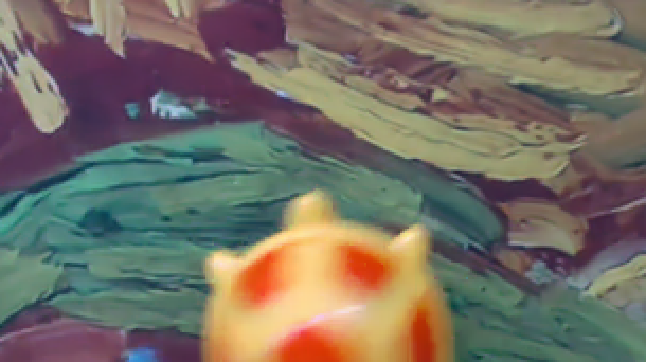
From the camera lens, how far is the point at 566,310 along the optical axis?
0.284 m

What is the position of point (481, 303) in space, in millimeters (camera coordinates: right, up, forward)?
(48, -37, 285)

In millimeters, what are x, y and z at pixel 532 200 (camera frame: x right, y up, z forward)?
(63, -6, 285)

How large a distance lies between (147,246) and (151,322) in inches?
0.90

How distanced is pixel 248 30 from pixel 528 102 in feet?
0.283

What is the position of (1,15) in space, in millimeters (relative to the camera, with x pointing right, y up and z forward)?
(-94, 48, 290)

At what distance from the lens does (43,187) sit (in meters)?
0.289

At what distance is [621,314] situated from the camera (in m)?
0.283

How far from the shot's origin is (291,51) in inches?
11.34

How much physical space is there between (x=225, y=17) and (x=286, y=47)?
0.020 m

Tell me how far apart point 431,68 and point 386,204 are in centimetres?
4.3

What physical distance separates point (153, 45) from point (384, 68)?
69 millimetres

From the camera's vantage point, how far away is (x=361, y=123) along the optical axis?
28.7 cm

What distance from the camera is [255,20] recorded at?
0.289 metres

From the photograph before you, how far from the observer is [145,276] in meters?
0.287

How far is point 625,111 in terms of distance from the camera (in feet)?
0.935

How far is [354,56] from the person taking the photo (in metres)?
0.288

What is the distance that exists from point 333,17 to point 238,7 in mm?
28
